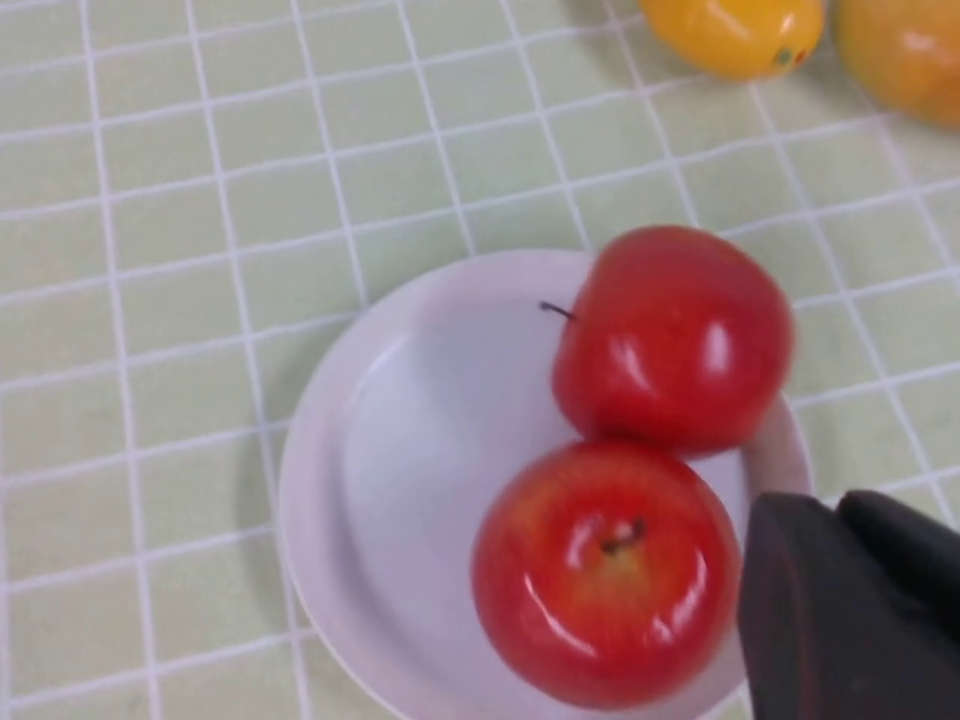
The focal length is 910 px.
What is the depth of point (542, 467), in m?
0.282
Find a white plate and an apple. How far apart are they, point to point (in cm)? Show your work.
White plate: at (425, 408), depth ≈ 34.7 cm
Apple: at (605, 563), depth ≈ 25.3 cm
Offset across the image ≈ 6.8 cm
Depth offset = 34.7 − 25.3 = 9.4 cm
Total distance = √(offset across the image² + depth offset²) = √(6.8² + 9.4²) = 11.6 cm
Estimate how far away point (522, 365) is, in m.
0.355
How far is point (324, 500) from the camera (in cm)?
32.8
